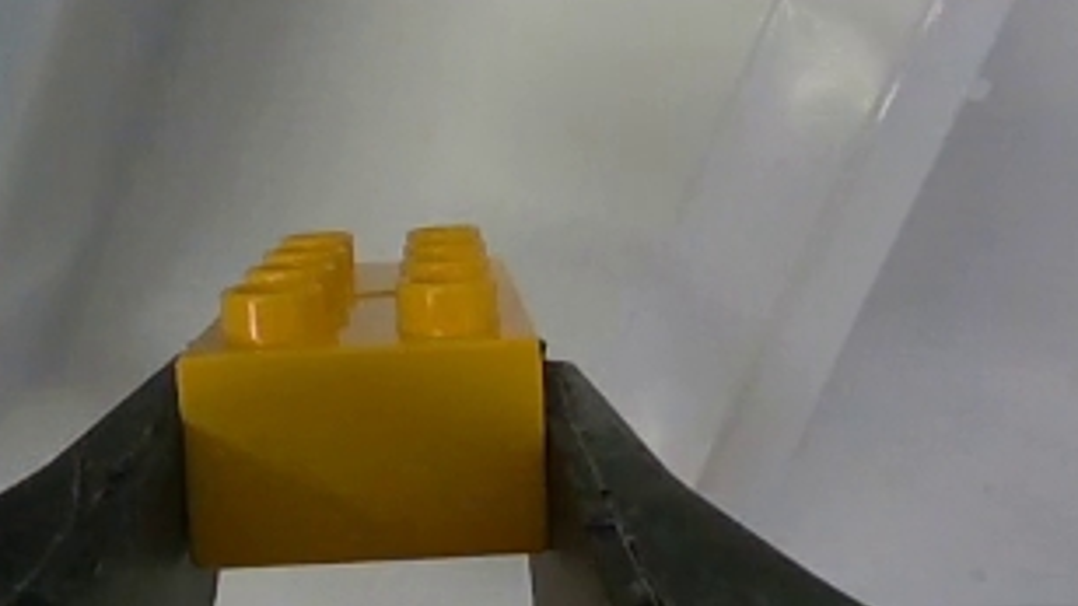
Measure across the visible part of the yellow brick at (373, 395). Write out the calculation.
Real size ~ 3.3 cm
Opposite edges: (182, 406), (542, 387)
Size in pixels = sqrt((542 - 182)**2 + (406 - 387)**2) = 361 px
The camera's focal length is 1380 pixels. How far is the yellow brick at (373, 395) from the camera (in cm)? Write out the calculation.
Depth = focal length * real size / size in pixels = 1380 * 3.3 / 361 = 12.6 cm
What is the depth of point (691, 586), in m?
0.085
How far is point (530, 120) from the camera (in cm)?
24.9
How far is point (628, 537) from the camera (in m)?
0.094
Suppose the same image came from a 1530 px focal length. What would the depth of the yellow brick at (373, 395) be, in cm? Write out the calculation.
Depth = focal length * real size / size in pixels = 1530 * 3.3 / 361 = 14.0 cm
